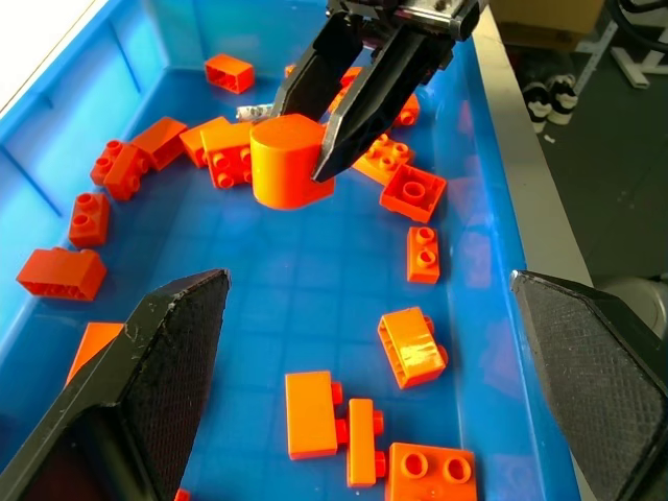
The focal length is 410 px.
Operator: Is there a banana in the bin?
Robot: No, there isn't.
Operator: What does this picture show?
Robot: It shows orange toy building bricks scattered in a blue bin, with black gripper fingers holding one of the pieces above it.
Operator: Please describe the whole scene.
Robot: A blue plastic bin holds a scattering of orange toy bricks, and a black gripper at the top is holding an orange piece over them. Two more dark gripper fingers come in from the lower left and right edges of the view. Outside the bin on the right, a dark floor and a pair of black and white shoes can be seen.
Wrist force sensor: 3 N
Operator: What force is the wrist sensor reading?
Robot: 3 N
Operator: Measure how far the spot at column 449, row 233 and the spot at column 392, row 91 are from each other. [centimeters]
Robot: about 8.8 centimetres
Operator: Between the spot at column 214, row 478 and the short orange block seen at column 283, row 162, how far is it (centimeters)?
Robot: about 12.6 centimetres
